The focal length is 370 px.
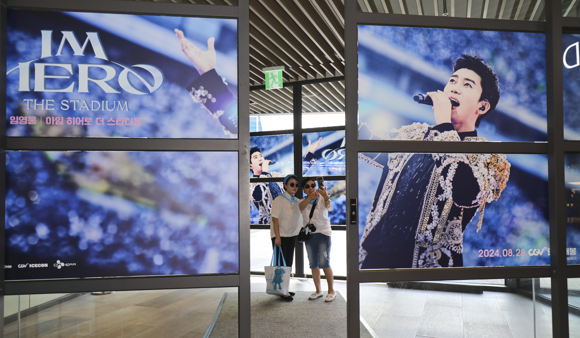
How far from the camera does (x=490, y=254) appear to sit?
7.33 feet

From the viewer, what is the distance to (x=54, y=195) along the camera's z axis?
1.98 m

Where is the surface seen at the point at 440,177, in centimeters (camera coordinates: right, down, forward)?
(90, 5, 221)

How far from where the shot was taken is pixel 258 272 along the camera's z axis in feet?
21.0

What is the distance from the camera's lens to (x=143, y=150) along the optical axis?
6.69 ft

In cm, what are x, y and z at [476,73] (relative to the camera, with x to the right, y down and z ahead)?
(115, -59, 226)

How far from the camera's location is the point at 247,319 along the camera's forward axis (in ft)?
6.78

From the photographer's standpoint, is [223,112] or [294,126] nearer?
[223,112]

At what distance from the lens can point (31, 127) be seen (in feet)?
6.55

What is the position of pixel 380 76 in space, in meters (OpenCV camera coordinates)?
(0.54, -0.55, 2.20)

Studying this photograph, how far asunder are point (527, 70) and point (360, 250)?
5.06ft

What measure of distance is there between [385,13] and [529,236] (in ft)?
5.33

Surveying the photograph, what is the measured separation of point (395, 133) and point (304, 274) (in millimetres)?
4459

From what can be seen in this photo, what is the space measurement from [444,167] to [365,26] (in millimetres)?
965

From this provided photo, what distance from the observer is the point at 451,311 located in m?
2.20

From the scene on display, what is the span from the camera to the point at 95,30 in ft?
6.66

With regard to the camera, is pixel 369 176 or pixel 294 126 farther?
pixel 294 126

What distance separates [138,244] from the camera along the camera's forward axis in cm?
203

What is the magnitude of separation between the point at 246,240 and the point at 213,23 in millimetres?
1245

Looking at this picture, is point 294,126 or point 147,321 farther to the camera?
point 294,126

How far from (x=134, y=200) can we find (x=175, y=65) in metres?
0.78
